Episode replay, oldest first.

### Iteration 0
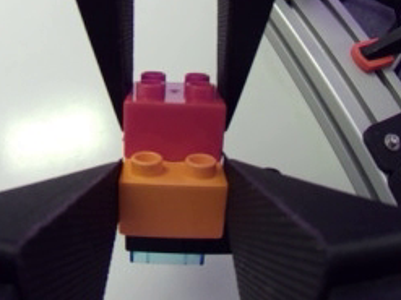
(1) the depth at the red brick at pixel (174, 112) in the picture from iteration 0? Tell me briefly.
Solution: Somewhere near 11.4 cm.
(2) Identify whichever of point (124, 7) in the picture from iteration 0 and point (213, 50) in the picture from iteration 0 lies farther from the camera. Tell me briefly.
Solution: Point (213, 50) in the picture from iteration 0, by depth.

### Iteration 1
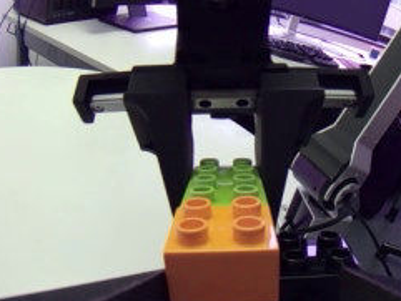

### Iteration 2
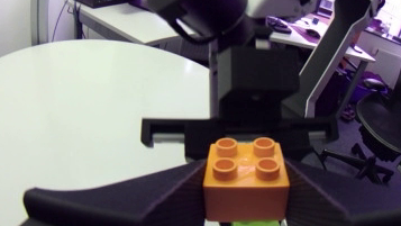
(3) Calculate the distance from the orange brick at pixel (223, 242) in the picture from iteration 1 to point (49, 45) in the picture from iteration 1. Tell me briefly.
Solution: 132.7 cm

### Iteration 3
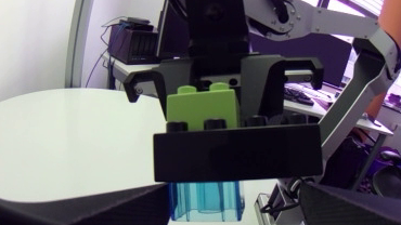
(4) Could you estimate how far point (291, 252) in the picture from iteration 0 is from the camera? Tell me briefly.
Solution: Roughly 5.8 cm from the viewpoint.
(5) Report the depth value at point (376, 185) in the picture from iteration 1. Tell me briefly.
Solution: Its depth is about 178.8 cm.
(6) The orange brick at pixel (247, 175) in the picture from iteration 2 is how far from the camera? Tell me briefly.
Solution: Estimated at 10.0 cm.
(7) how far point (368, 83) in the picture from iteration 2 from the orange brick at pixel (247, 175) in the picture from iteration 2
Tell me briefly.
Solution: About 155.4 cm.
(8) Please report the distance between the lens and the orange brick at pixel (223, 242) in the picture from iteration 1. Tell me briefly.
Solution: Roughly 11.1 cm from the viewpoint.
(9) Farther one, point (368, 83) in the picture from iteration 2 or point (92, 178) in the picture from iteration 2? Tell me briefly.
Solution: Point (368, 83) in the picture from iteration 2.
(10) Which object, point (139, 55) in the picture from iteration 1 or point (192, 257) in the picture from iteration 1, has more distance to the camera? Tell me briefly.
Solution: It's point (139, 55) in the picture from iteration 1.
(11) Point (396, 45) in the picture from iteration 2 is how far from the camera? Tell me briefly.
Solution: About 256.1 cm.
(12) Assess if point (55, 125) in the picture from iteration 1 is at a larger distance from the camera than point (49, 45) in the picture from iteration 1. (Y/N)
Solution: N
